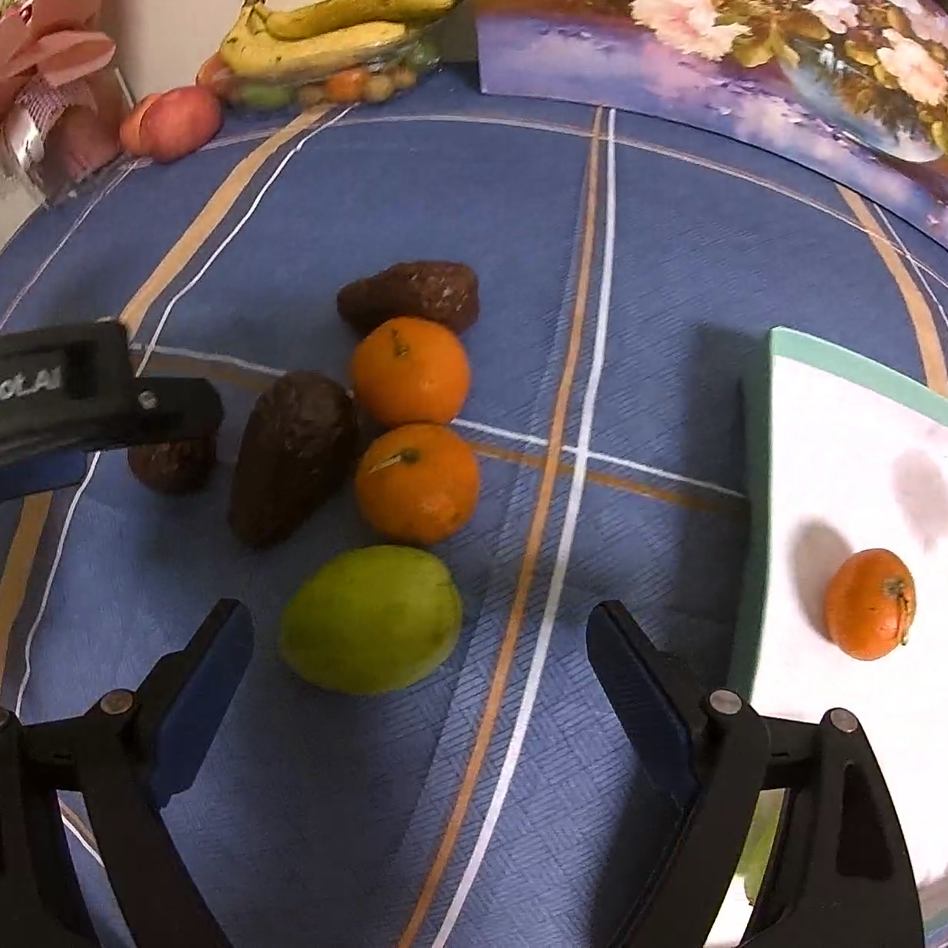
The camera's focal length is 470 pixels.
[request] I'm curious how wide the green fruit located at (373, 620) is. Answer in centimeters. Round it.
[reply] Best guess: 5 cm.
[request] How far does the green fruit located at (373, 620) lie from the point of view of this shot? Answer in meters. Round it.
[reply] Maybe 0.11 m.
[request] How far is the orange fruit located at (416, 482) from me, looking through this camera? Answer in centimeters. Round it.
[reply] About 13 cm from the camera.
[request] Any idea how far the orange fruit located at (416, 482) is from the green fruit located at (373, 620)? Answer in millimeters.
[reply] Roughly 39 mm in a straight line.
